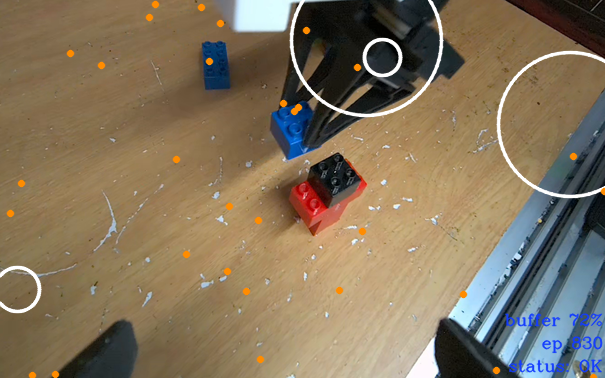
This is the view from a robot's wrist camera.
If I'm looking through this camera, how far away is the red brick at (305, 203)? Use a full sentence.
The distance from the camera to the red brick at (305, 203) comes out to 264 millimeters.
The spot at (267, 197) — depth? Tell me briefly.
The camera depth at the spot at (267, 197) is 322 millimeters.
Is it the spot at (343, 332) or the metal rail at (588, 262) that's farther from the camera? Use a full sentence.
Given the spot at (343, 332) and the metal rail at (588, 262), the farther one from the lens is the metal rail at (588, 262).
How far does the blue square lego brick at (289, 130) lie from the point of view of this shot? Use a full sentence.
The distance between the lens and the blue square lego brick at (289, 130) is 218 millimeters.
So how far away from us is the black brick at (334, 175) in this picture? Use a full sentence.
The black brick at (334, 175) has a depth from the camera of 252 millimeters.
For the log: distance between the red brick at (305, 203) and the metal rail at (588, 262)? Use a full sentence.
Going straight from the red brick at (305, 203) to the metal rail at (588, 262) covers 327 millimeters.
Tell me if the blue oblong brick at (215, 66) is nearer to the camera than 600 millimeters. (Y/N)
Y
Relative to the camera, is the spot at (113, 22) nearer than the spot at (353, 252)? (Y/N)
N
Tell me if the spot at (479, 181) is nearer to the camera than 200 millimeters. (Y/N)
N
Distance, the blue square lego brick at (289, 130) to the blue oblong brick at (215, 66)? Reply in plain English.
Straight-line distance, the blue square lego brick at (289, 130) to the blue oblong brick at (215, 66): 206 millimeters.
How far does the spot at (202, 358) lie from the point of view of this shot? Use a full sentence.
Along the camera's viewing axis, the spot at (202, 358) is 249 millimeters out.
